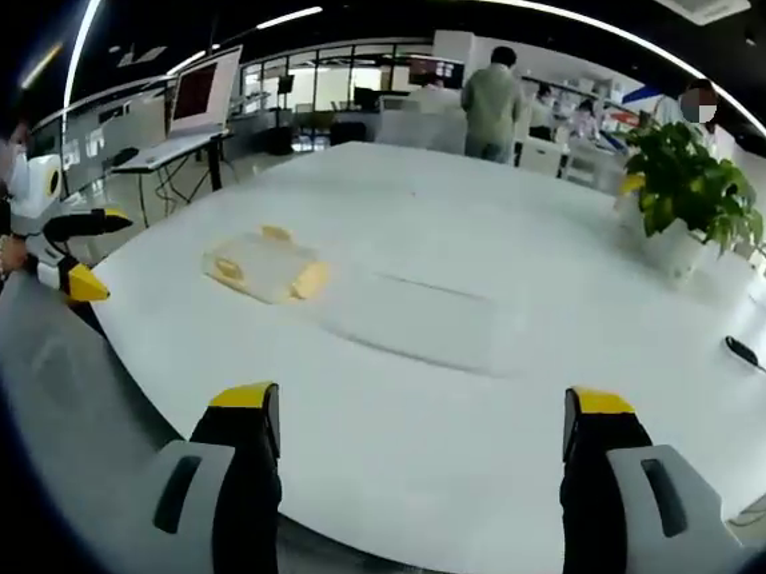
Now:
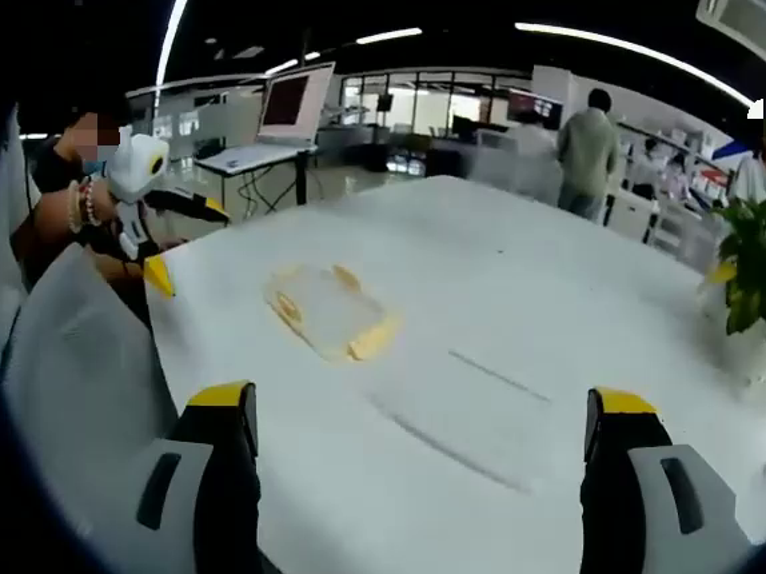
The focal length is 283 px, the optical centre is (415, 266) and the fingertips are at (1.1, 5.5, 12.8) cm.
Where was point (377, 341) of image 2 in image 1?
[317, 280]
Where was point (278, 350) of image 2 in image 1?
[225, 309]
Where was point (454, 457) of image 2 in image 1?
[416, 358]
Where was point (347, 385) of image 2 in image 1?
[297, 320]
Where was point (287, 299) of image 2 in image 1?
[227, 262]
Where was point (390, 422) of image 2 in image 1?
[346, 342]
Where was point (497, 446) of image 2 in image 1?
[452, 342]
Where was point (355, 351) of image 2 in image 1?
[298, 292]
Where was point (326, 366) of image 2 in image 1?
[272, 310]
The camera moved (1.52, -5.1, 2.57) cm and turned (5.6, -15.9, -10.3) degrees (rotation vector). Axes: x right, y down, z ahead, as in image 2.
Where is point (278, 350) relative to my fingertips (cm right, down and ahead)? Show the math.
Same point in image 1: (225, 309)
Lens distortion: too large to triangulate
Estimated depth ≈ 28.4 cm
Right of the camera ≈ -15.6 cm
Down from the camera ≈ 9.5 cm
From the fingertips = (right, down, depth) - fingertips = (-15.6, 9.5, 28.4) - (1.1, 5.5, 12.8) = (-16.7, 4.0, 15.6) cm
Would closing now pinch that exact spot? no
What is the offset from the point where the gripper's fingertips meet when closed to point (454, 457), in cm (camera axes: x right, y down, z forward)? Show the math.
Same point in image 1: (416, 358)
Lens distortion: too large to triangulate
Estimated depth ≈ 20.2 cm
Right of the camera ≈ 3.4 cm
Down from the camera ≈ 16.4 cm
From the fingertips = (right, down, depth) - fingertips = (3.4, 16.4, 20.2) - (1.1, 5.5, 12.8) = (2.3, 10.9, 7.4) cm
Would closing now pinch that exact spot? no
